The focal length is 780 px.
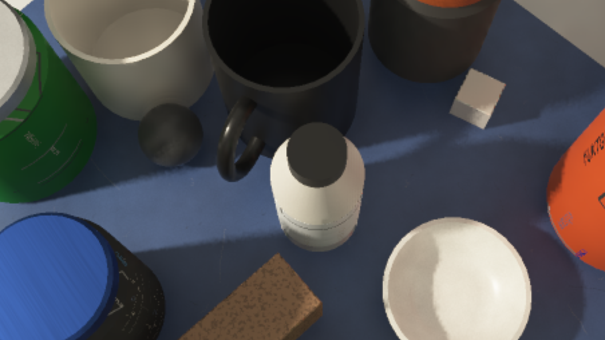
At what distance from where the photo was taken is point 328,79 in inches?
15.76

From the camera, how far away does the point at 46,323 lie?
1.186ft

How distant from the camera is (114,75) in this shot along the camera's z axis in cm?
44.9

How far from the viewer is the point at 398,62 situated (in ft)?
1.63

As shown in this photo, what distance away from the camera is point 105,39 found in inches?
20.94
